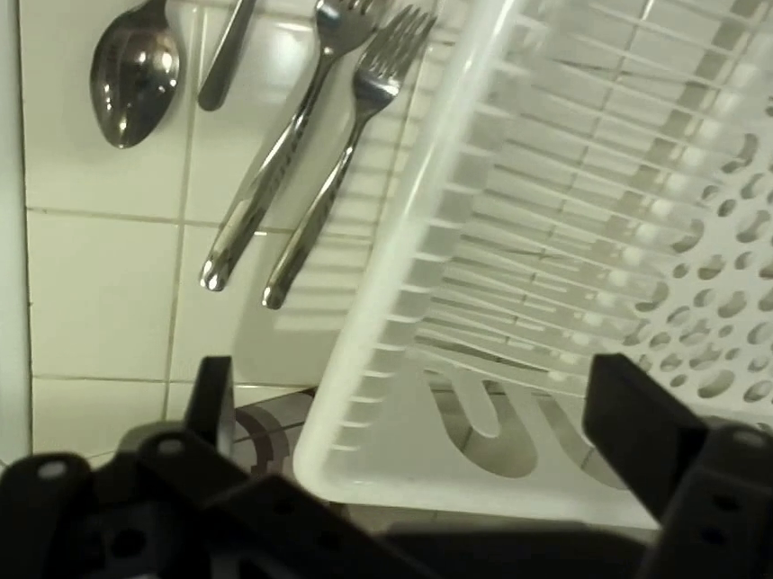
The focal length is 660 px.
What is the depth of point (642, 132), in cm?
36.9
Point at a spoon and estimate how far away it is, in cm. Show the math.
Pixel: (136, 66)
Edge pixels: (92, 62), (179, 56)
Size in the image = √((179 − 92)² + (62 − 56)²) = 87 px
Physical size ≈ 3.8 cm
Distance = focal length × physical size / size in the image = 660 × 3.8 / 87 = 28.8 cm
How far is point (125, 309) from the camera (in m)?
0.39
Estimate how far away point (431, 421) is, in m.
0.38
